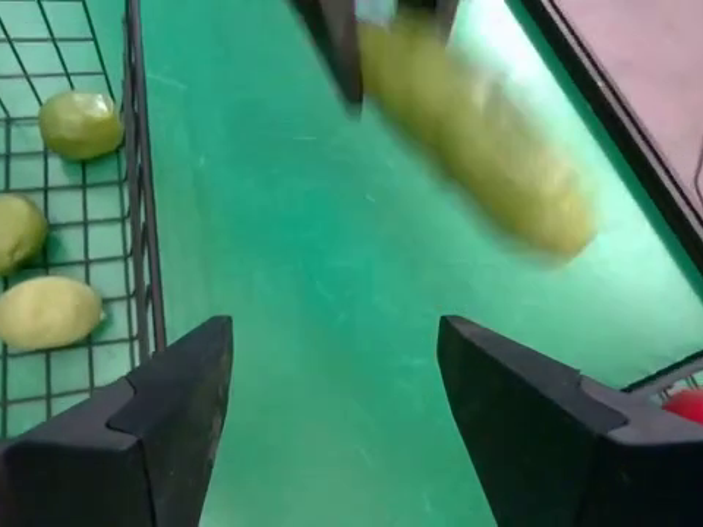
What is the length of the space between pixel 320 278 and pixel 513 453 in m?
0.271

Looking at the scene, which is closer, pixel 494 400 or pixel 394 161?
pixel 494 400

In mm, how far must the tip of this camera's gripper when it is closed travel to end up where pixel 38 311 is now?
226

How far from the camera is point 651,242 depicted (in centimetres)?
43.5

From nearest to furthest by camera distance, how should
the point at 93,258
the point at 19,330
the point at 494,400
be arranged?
the point at 494,400 → the point at 19,330 → the point at 93,258

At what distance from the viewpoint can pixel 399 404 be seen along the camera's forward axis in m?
0.334

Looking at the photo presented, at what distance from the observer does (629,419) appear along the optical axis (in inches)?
2.57

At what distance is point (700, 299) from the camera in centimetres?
42.8

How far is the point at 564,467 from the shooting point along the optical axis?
0.225 feet

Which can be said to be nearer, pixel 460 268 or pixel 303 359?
pixel 303 359

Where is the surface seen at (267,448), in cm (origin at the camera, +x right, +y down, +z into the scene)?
(-5.5, 11.9, 30.3)

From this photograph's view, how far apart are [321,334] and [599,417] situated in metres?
0.276

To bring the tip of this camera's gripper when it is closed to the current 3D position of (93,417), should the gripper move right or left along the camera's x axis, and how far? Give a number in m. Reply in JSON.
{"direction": "left", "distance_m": 0.033}

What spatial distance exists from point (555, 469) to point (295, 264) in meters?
0.285

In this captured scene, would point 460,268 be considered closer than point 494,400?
No

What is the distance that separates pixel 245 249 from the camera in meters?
0.339

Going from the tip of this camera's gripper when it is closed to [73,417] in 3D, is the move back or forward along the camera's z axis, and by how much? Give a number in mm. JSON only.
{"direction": "back", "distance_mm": 51}

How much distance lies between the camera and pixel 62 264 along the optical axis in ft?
0.988

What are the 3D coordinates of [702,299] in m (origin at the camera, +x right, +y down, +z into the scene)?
(0.294, 0.030, 0.429)

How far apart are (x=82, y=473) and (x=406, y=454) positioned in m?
0.307

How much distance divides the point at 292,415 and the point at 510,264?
0.208m

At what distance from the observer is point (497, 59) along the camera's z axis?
1.495 ft

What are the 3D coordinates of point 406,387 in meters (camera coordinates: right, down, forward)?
(0.038, 0.087, 0.339)

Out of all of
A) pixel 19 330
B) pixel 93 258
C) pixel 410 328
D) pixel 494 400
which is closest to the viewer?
pixel 494 400

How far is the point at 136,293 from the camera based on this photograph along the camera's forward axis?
29.5cm

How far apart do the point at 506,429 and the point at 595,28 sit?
215.6cm

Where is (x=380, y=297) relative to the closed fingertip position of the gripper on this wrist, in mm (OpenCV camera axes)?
(20, 6, 244)
